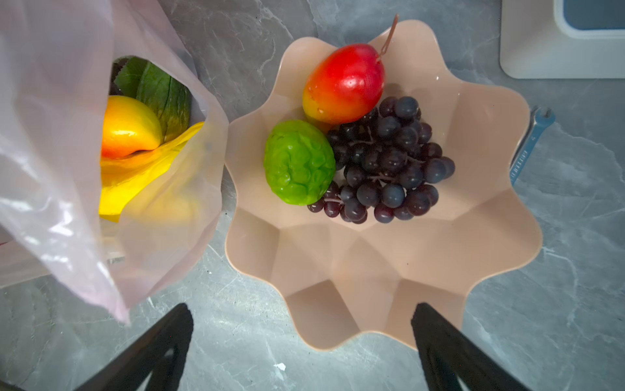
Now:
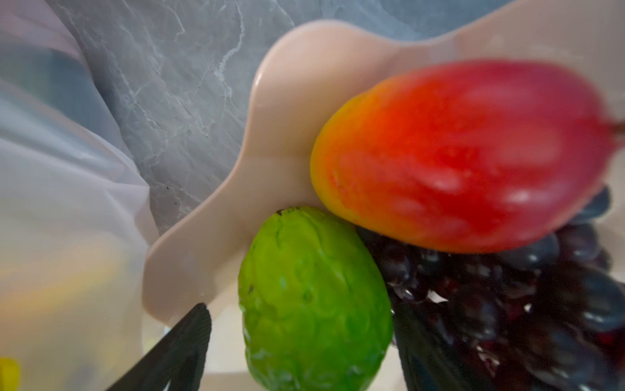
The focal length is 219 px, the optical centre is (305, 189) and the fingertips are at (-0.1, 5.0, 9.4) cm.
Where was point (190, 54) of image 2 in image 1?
[245, 61]
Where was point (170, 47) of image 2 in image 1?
[235, 57]
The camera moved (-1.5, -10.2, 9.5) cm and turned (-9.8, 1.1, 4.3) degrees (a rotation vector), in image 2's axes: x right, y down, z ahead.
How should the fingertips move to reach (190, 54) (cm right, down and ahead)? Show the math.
Match in image 1: (245, 61)
Lens distortion: small, but non-square pixels can throw off triangulation
Depth by eye ≈ 14.1 cm
Right of the camera ≈ -7.3 cm
Down from the camera ≈ -8.1 cm
Offset = (right, down, depth) - fingertips = (-7.3, -8.1, 14.1) - (-0.1, 5.0, 9.4) = (-7.2, -13.1, 4.7) cm
Would the fingertips close on that exact spot? no
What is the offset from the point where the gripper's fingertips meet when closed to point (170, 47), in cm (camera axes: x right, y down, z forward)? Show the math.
Match in image 1: (235, 57)
Lens distortion: small, but non-square pixels can throw off triangulation
Depth by eye ≈ 14.2 cm
Right of the camera ≈ -8.7 cm
Down from the camera ≈ -8.6 cm
Offset = (right, down, depth) - fingertips = (-8.7, -8.6, 14.2) - (-0.1, 5.0, 9.4) = (-8.6, -13.6, 4.8) cm
Would the fingertips close on that exact spot? no
